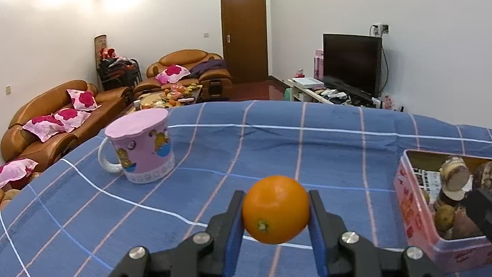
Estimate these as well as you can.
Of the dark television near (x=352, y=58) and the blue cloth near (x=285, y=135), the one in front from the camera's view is the blue cloth.
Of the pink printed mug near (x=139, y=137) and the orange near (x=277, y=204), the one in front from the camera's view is the orange.
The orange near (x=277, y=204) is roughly 3.2 cm across.
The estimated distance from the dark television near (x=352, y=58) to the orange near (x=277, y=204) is 175.9 cm.
